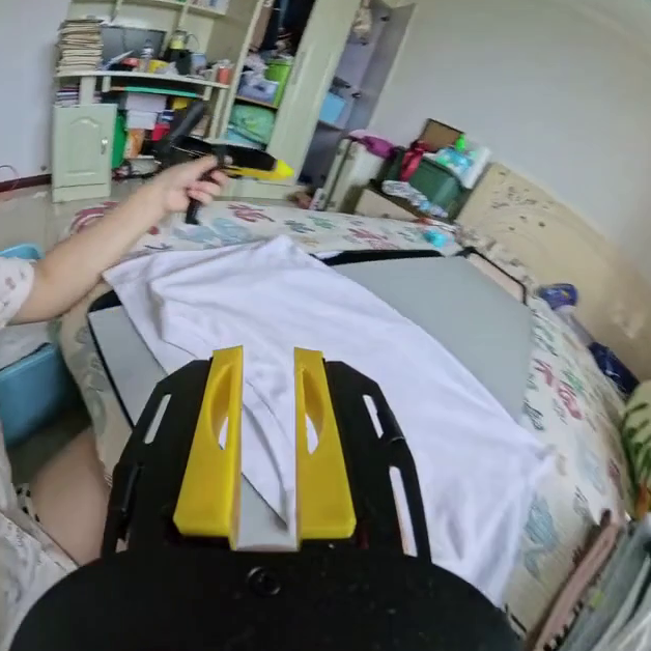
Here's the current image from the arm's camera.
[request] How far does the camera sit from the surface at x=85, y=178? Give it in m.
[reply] 1.801
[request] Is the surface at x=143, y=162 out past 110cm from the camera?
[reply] Yes.
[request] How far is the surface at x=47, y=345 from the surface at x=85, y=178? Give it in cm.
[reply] 229.9
